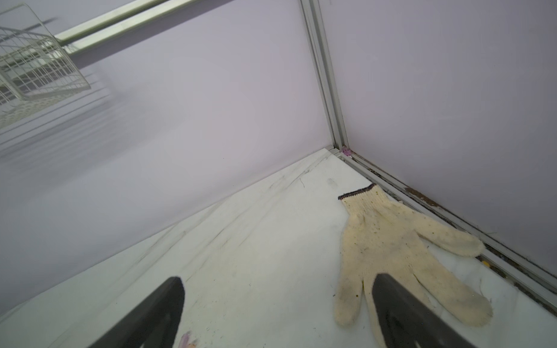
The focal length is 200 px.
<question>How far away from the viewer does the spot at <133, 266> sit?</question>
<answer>44.0 cm.</answer>
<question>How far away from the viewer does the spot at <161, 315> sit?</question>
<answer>7.9 cm.</answer>
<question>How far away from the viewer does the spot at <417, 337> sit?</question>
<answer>6.9 cm.</answer>
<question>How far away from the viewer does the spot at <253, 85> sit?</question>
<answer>47.3 cm.</answer>
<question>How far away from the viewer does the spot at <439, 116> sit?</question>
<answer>27.3 cm.</answer>
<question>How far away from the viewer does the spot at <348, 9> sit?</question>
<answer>34.0 cm.</answer>
